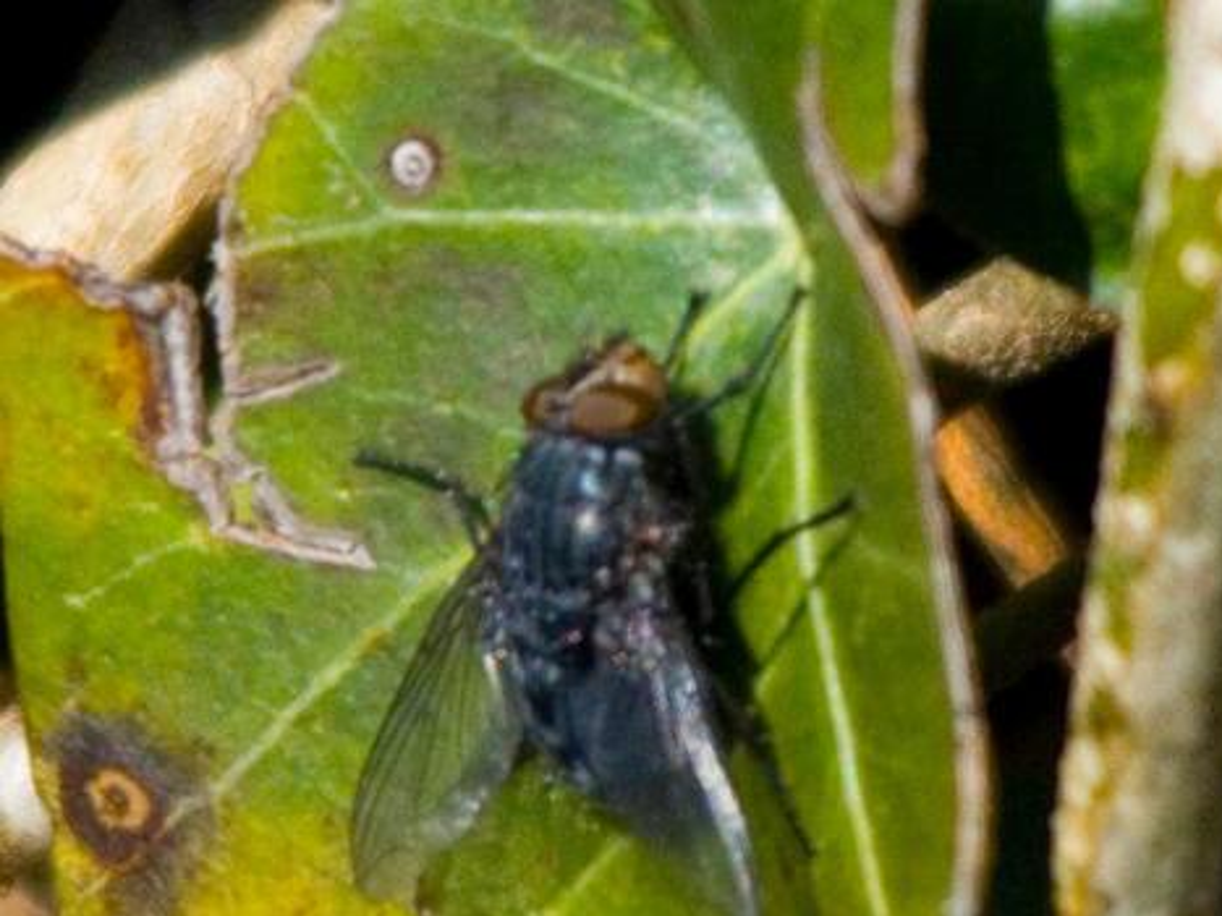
[request] i need the depth for the fly at <571, 637>
Use inches. Round it.
[reply] ~4 inches.
[request] Give the depth of the surface at <935, 105> relative to the camera. Use inches. Round it.
[reply] ~4 inches.
[request] Find the depth of the surface at <414, 74>. Use inches. Round it.
[reply] ~4 inches.
